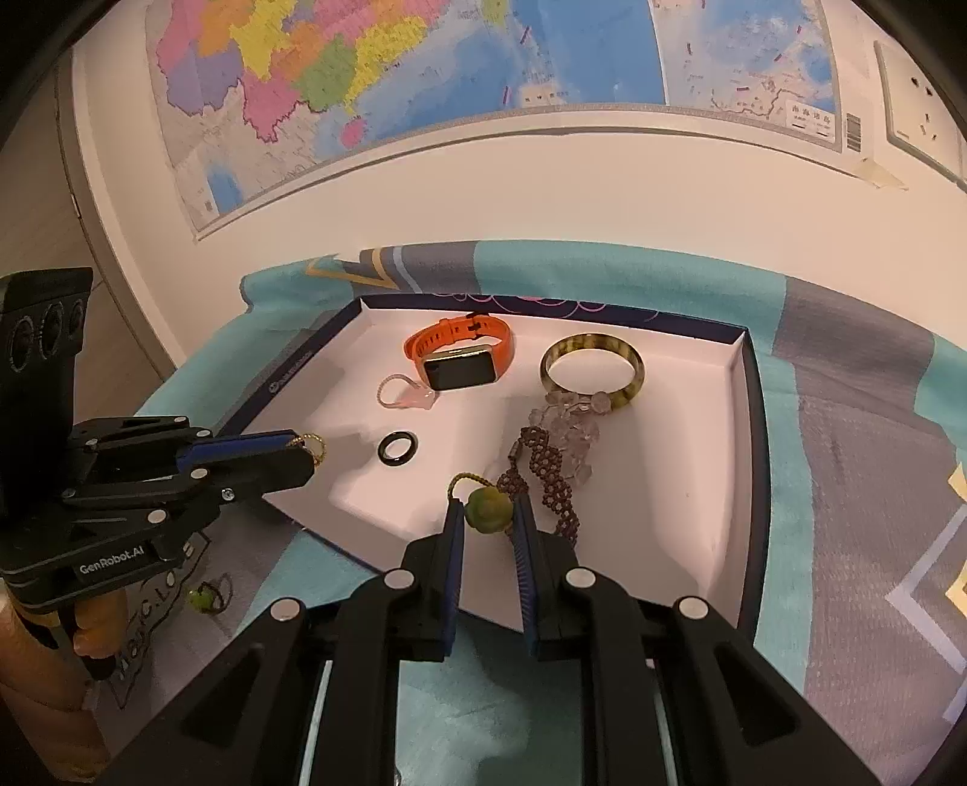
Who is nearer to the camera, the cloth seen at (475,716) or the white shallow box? The cloth.
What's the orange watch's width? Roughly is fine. 0.06 m.
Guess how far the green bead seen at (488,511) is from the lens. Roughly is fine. 0.12 m.
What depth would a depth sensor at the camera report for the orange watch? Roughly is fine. 0.22 m.
